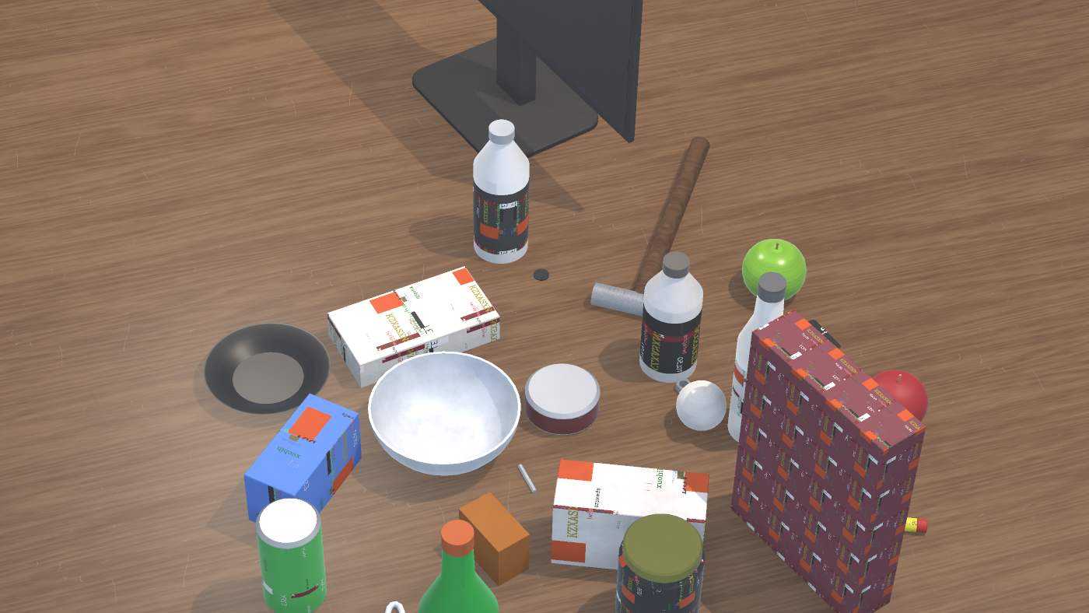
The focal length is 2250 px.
Operator: How much more distant from the viewpoint is point [980, 183] than the jar at [660, 566] (feet)? Format: JSON
Robot: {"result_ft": 1.9}
Operator: Could you estimate how far the box at [824, 465] is from the camera (feet)? Format: JSON
Robot: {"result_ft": 7.4}
Operator: Tell me the distance between the box at [824, 465] and the jar at [660, 566]. Answer in feet. Format: JSON
Robot: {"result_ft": 0.6}
Operator: how far away is point [906, 458] from the camera in this shot
Answer in feet. Format: JSON
Robot: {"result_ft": 7.2}
